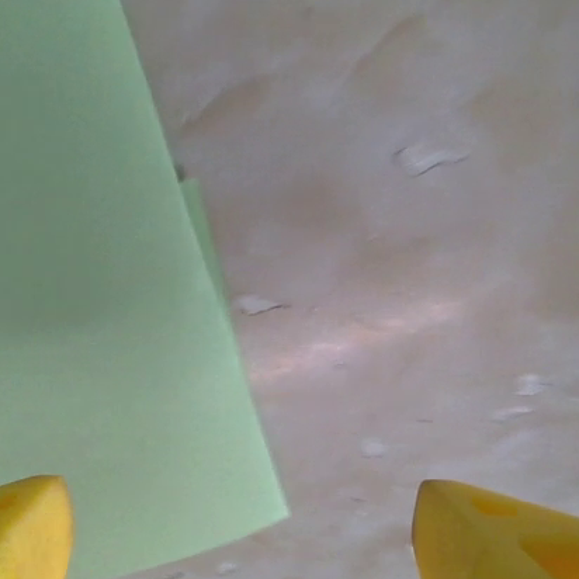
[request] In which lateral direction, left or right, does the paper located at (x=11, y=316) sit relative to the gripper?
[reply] Left
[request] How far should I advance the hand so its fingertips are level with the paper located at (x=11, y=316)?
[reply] 1.8 inches
